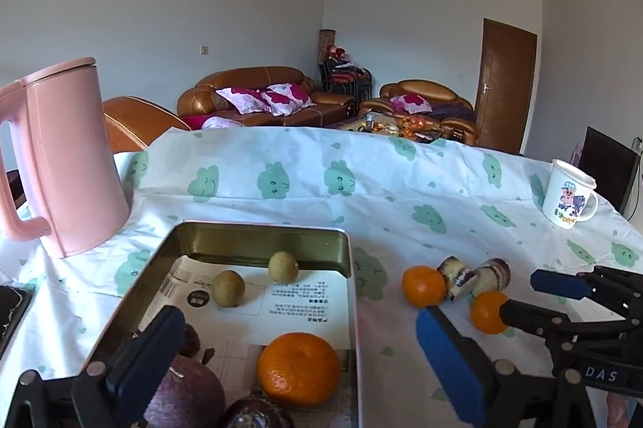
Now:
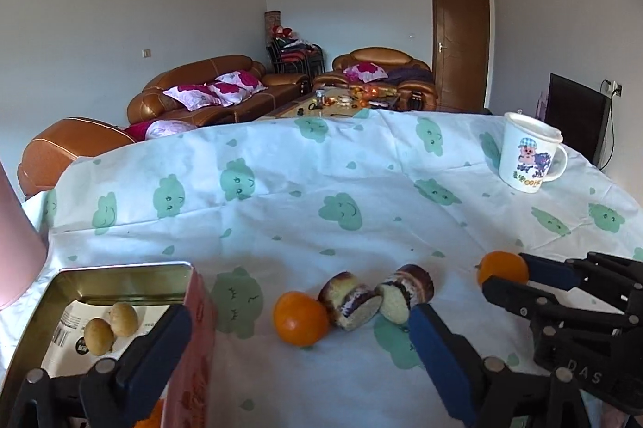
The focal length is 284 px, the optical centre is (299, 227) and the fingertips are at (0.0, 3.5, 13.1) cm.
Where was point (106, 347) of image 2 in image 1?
[235, 301]
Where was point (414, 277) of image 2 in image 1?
[500, 266]
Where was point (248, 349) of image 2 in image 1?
[380, 309]
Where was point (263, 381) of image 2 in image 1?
[397, 333]
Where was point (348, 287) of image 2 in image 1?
[460, 265]
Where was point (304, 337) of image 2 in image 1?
[432, 297]
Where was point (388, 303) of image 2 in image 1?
[481, 283]
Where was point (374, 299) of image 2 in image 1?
[475, 277]
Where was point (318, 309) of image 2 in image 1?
[441, 278]
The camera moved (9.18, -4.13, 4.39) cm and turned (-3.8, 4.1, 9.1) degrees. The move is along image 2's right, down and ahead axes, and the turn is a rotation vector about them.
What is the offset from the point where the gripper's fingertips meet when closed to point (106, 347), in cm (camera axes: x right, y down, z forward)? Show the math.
In image 1: (235, 301)
Lens distortion: too large to triangulate
Depth by eye ≈ 16.3 cm
Right of the camera ≈ -14.5 cm
Down from the camera ≈ 9.0 cm
Offset = (right, down, depth) − fingertips = (-14.5, 9.0, 16.3) − (0.0, 3.5, 13.1) = (-14.5, 5.5, 3.2) cm
Would the fingertips close on that exact spot? no
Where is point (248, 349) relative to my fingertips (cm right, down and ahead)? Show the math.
In image 1: (380, 309)
Lens distortion: too large to triangulate
Depth by eye ≈ 17.6 cm
Right of the camera ≈ -3.4 cm
Down from the camera ≈ 8.2 cm
Offset = (right, down, depth) − fingertips = (-3.4, 8.2, 17.6) − (0.0, 3.5, 13.1) = (-3.4, 4.7, 4.5) cm
Would the fingertips close on that exact spot? no
